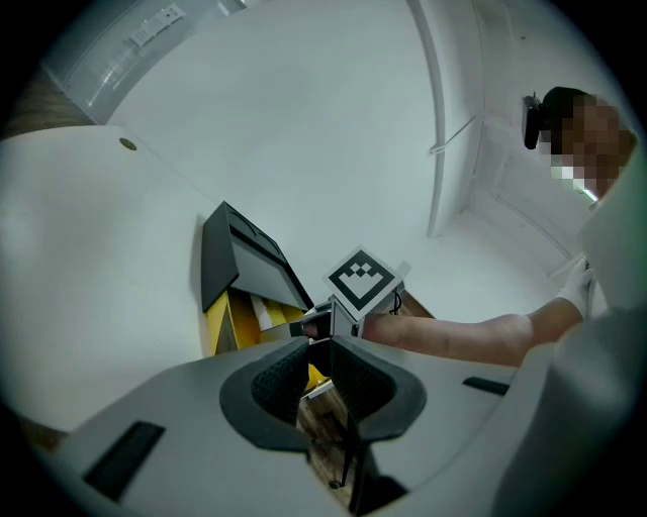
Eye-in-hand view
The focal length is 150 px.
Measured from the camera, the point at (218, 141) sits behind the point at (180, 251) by 15cm.
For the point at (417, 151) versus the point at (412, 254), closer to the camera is the point at (417, 151).
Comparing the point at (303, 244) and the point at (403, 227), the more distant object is the point at (403, 227).
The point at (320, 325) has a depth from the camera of 17cm.
